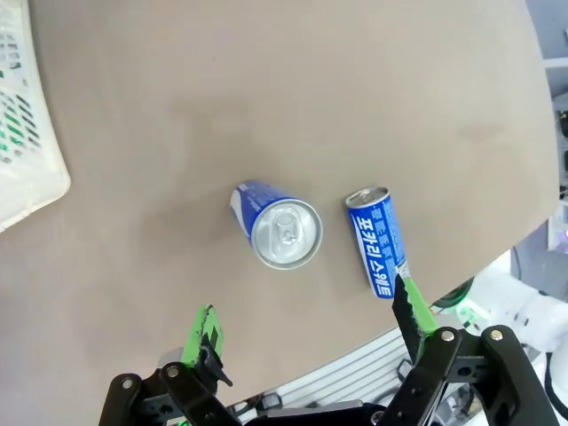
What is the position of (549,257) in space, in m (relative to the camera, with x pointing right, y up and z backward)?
(2.167, -0.324, -1.985)

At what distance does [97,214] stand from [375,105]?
1.122 feet

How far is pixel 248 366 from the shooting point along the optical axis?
39.1 centimetres

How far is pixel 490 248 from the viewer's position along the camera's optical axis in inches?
18.95

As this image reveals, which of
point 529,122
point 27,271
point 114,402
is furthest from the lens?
point 529,122

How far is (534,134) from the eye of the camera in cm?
46.6

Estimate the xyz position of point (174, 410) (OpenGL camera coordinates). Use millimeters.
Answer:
(-37, -64, -90)

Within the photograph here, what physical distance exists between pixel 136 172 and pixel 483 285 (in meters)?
0.695

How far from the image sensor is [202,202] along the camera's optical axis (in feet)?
1.088

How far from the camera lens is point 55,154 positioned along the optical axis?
262mm

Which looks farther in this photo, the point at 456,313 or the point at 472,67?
the point at 456,313

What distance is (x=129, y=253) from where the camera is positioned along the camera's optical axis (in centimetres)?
31.9

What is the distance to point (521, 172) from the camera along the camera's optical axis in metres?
0.471

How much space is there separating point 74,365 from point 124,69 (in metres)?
0.363

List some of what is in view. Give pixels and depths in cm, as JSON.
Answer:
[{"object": "cream-white Shopping basket", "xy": [26, 115], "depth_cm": 21.3}]

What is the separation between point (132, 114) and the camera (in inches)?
11.46

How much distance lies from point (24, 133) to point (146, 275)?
199 mm

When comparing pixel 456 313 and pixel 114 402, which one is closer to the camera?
pixel 114 402
